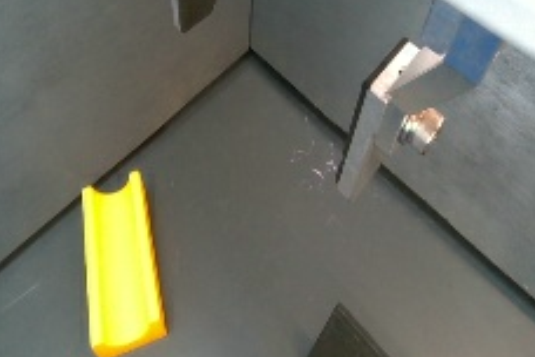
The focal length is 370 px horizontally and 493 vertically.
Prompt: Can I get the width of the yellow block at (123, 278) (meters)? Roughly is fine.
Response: 0.05 m

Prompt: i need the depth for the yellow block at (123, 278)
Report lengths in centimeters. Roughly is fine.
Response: 28 cm

